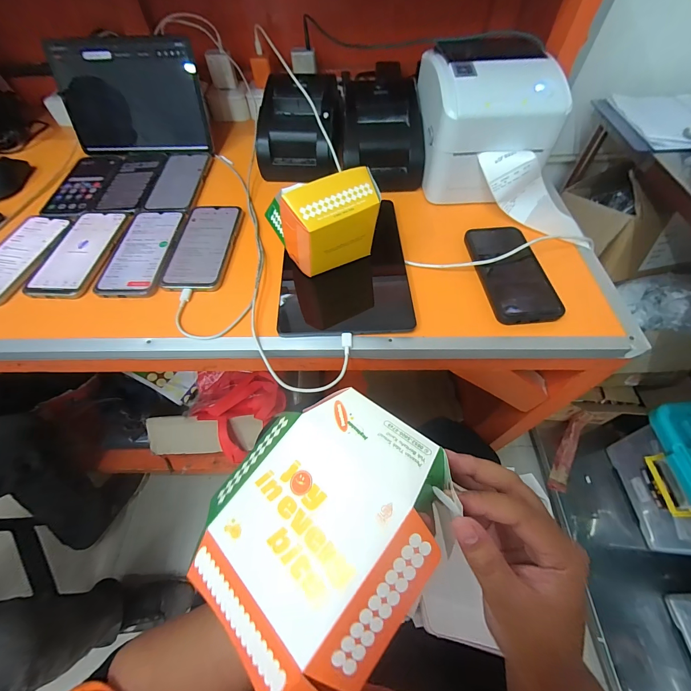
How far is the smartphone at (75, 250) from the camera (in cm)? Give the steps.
Opposite edges: (117, 213), (50, 297)
Physical span across the line of sight ~ 15.8 cm
Span in the image = sqrt((117 - 50)**2 + (297 - 213)**2) = 107 px
Focal length ~ 330 px
Depth = focal length * physical span / span in the image = 330 * 15.8 / 107 = 48.7 cm
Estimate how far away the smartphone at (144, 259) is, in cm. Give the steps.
Opposite edges: (95, 292), (183, 214)
Physical span across the line of sight ~ 17.1 cm
Span in the image = sqrt((183 - 95)**2 + (292 - 214)**2) = 118 px
Depth = focal length * physical span / span in the image = 330 * 17.1 / 118 = 47.8 cm
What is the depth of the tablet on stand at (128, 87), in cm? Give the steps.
Opposite edges: (44, 41), (211, 149)
Physical span across the line of sight ~ 35.9 cm
Span in the image = sqrt((211 - 44)**2 + (149 - 41)**2) = 199 px
Depth = focal length * physical span / span in the image = 330 * 35.9 / 199 = 59.5 cm
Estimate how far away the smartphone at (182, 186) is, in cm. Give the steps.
Opposite edges: (144, 208), (209, 155)
Physical span across the line of sight ~ 14.4 cm
Span in the image = sqrt((209 - 144)**2 + (208 - 155)**2) = 84 px
Depth = focal length * physical span / span in the image = 330 * 14.4 / 84 = 56.6 cm
